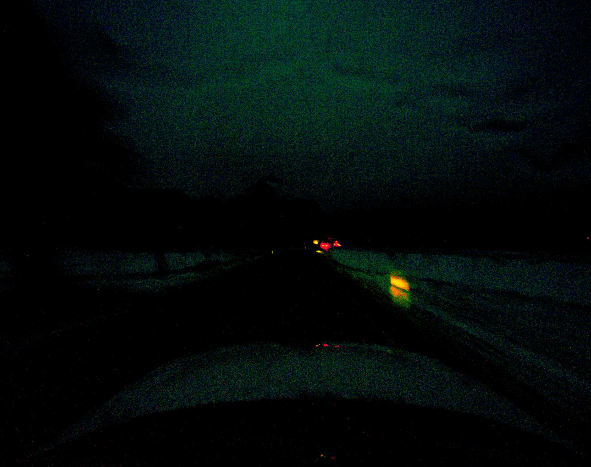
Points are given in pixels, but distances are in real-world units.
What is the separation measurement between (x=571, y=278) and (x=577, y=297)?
30.6ft

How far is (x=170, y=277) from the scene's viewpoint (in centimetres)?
1254

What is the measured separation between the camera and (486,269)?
2172 centimetres

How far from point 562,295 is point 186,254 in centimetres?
3372

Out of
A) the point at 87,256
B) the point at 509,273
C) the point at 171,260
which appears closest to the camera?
the point at 87,256

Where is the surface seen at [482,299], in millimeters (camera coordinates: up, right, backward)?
(-2246, 6424, -8574)

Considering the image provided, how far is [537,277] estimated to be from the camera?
55.3ft

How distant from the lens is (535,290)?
11.7m

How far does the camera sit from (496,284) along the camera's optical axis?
13.4m

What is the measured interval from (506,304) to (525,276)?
1324cm

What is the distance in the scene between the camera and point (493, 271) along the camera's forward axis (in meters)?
19.9

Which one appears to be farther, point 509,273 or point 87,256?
point 509,273

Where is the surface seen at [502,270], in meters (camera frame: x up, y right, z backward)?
(-3.04, 17.35, -21.06)

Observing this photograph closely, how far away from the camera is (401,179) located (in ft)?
19.8

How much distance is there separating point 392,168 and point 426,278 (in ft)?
33.0

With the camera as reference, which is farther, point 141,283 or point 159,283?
point 159,283

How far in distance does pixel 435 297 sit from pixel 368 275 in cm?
566

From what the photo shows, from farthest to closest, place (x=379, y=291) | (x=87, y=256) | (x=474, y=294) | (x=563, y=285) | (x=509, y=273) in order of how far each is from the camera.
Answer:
(x=509, y=273)
(x=563, y=285)
(x=474, y=294)
(x=379, y=291)
(x=87, y=256)

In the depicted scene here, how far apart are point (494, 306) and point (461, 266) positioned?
18.4 metres

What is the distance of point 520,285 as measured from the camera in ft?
42.8

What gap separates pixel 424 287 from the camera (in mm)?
11211

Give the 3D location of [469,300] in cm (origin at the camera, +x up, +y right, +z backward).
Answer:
(-222, 580, -834)

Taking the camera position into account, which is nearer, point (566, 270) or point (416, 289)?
point (416, 289)
